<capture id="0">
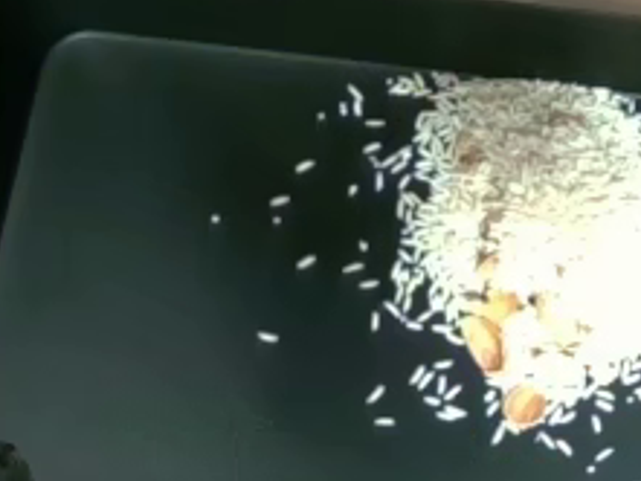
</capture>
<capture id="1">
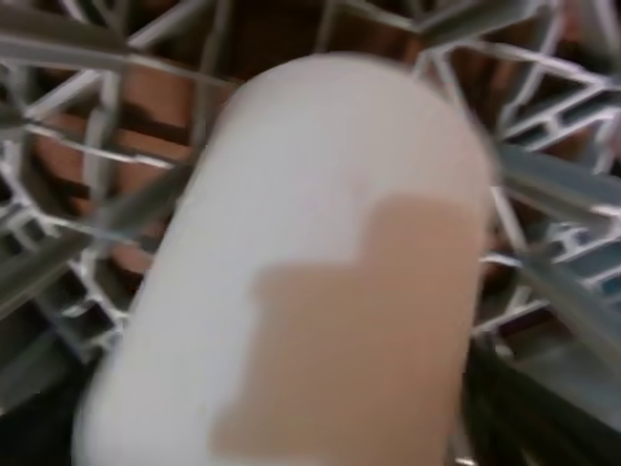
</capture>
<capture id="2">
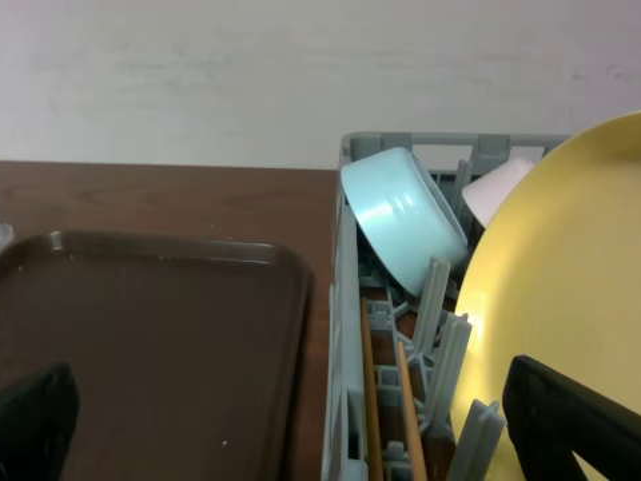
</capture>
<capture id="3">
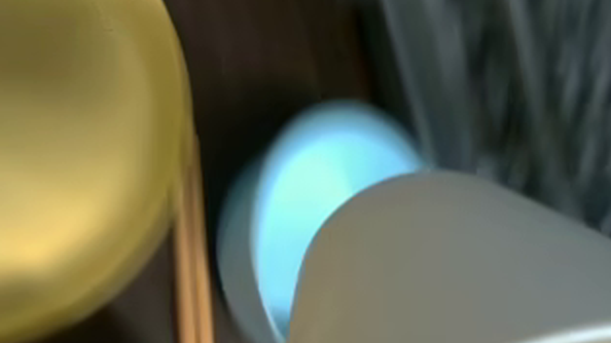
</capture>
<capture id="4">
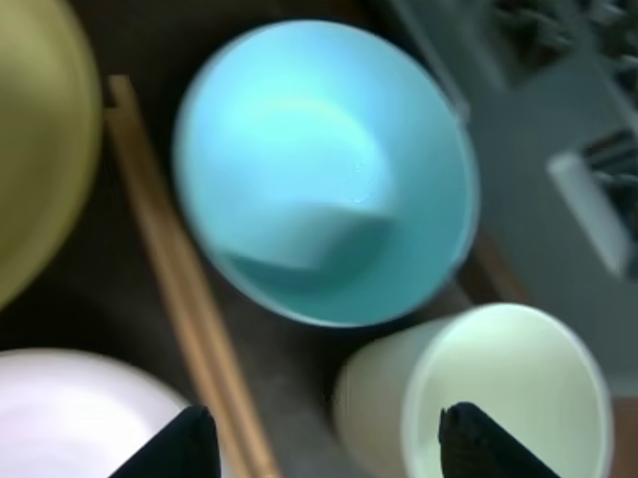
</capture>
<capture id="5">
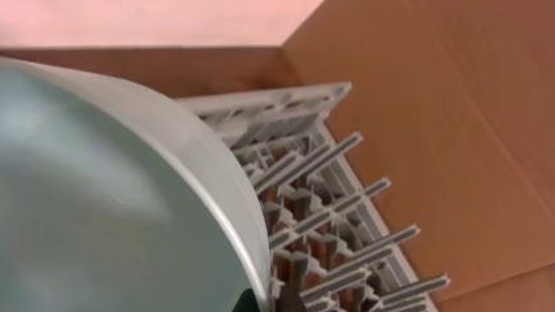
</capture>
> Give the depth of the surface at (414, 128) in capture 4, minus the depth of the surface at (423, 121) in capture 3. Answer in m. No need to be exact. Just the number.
-0.11
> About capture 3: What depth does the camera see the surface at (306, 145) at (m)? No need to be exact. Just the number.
0.29
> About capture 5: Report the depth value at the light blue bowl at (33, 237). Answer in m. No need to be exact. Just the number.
0.13
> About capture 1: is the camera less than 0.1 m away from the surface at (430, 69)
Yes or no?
no
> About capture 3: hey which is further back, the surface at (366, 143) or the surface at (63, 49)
surface at (366, 143)
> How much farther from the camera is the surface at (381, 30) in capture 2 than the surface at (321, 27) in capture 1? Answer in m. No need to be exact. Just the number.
0.36
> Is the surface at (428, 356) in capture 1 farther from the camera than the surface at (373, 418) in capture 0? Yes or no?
no
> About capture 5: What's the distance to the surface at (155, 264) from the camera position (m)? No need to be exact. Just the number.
0.14
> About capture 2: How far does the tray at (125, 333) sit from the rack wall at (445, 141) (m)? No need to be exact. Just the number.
0.34
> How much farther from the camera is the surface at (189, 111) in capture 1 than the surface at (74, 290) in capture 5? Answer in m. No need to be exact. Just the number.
0.03
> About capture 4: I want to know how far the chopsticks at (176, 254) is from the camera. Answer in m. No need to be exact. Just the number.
0.23
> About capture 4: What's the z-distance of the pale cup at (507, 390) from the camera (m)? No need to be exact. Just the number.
0.20
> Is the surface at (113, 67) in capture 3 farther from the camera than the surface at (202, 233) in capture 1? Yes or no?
yes
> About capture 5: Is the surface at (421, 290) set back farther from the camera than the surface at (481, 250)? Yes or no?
no
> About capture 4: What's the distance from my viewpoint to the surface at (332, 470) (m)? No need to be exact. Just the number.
0.23
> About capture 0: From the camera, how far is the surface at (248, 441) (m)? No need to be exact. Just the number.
0.30
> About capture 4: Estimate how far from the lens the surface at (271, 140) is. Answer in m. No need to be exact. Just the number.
0.25
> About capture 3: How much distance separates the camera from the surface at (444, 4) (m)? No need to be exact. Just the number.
0.33
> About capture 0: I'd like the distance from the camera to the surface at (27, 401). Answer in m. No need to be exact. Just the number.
0.31
